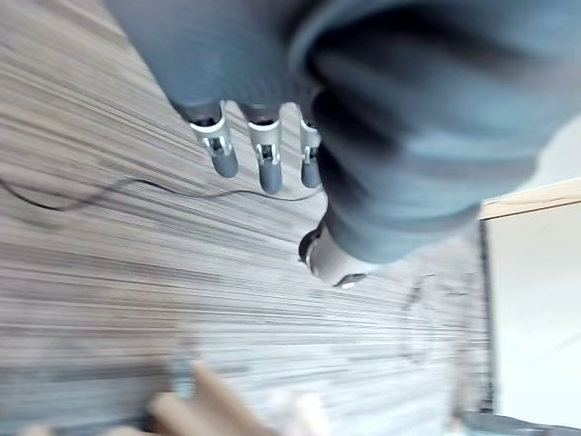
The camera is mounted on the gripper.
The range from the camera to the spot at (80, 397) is 44.6 cm.
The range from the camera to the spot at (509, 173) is 6.5 cm.
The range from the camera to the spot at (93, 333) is 47.3 cm.
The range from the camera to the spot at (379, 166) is 6.3 cm.
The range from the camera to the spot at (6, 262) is 41.9 cm.
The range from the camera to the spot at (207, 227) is 63.9 cm.
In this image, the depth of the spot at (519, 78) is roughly 4.2 cm.
